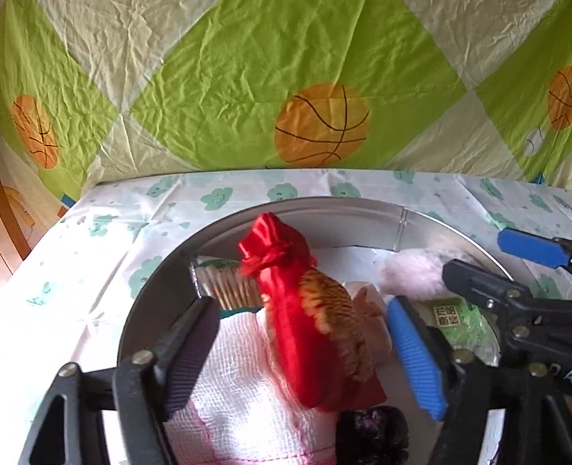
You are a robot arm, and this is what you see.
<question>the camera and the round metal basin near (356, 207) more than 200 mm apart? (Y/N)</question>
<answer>Y</answer>
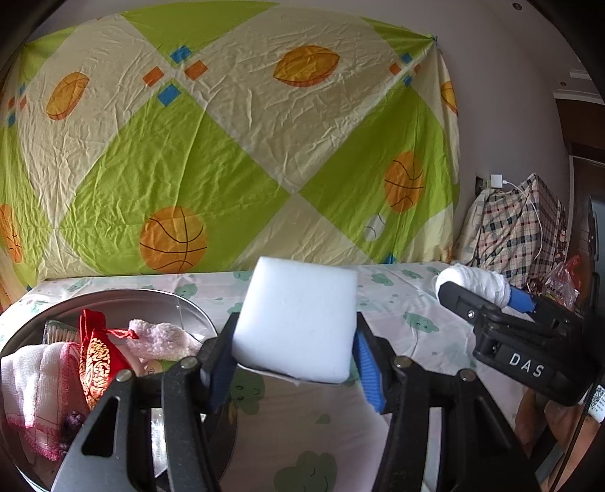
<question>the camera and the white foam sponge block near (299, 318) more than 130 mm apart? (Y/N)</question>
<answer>N</answer>
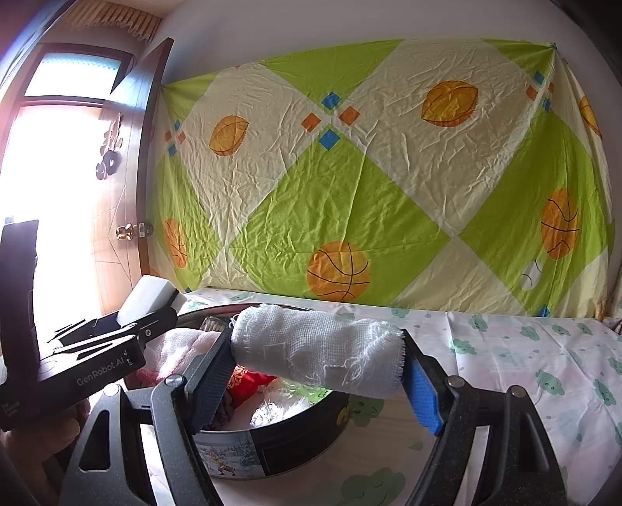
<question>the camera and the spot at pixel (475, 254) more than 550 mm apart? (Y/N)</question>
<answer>N</answer>
